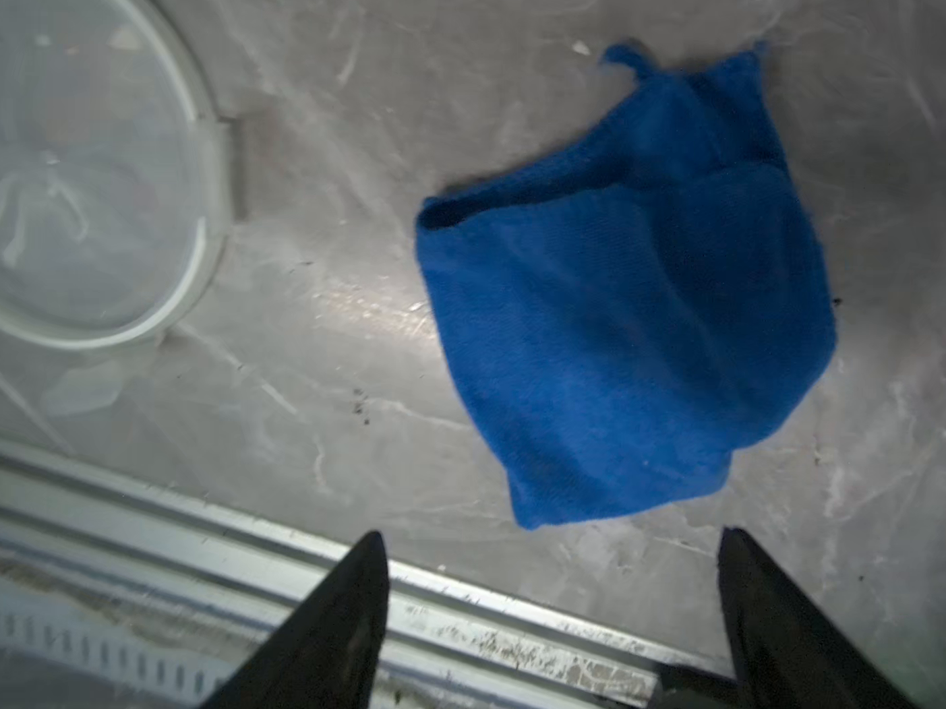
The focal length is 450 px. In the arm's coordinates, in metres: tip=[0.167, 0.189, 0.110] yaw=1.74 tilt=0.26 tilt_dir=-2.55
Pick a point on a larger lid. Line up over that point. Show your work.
Larger lid: pixel (51, 177)
Where the gripper would land: (564, 398)
Error right in the picture ≈ -0.221 m
Error up in the picture ≈ 0.072 m
Picture right, in the arm's axes = (cos(yaw), sin(yaw)) = (cos(1.74), sin(1.74)) = (-0.168, 0.986)
Picture up, in the arm's axes = (-sin(yaw), cos(yaw)) = (-0.986, -0.168)
Move = error right × picture right + error up × picture up = -0.221 × (-0.168, 0.986) + 0.072 × (-0.986, -0.168) = (-0.034, -0.230) m
Target = tip + move = (0.167, 0.189) + (-0.034, -0.230) = (0.133, -0.041) m
Distance to move = √((-0.034)² + (-0.230)²) = 0.232 m
Already lined up (within 0.02 m)? 0.232 ≥ 0.02, so no
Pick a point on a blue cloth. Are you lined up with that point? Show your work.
Blue cloth: pixel (644, 362)
Where the gripper would land: (564, 398)
Error right in the picture ≈ 0.028 m
Error up in the picture ≈ 0.015 m
Picture right, in the arm's axes = (cos(yaw), sin(yaw)) = (cos(1.74), sin(1.74)) = (-0.168, 0.986)
Picture up, in the arm's axes = (-sin(yaw), cos(yaw)) = (-0.986, -0.168)
Move = error right × picture right + error up × picture up = 0.028 × (-0.168, 0.986) + 0.015 × (-0.986, -0.168) = (-0.019, 0.025) m
Target = tip + move = (0.167, 0.189) + (-0.019, 0.025) = (0.148, 0.214) m
Distance to move = √((-0.019)² + 0.025²) = 0.031 m
Lined up (within 0.02 m)? 0.031 ≥ 0.02, so no
